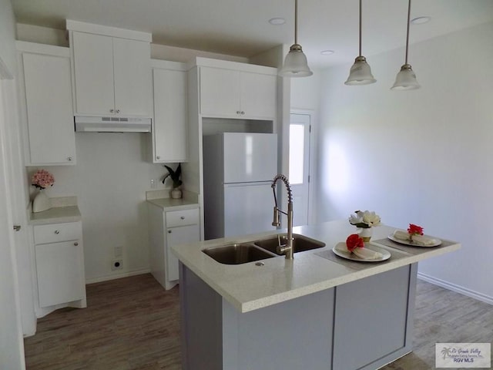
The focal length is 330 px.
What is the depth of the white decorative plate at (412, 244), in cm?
215.8
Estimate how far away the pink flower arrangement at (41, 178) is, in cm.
312.9
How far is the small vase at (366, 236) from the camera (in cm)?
207.8
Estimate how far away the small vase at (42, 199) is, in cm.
318.2
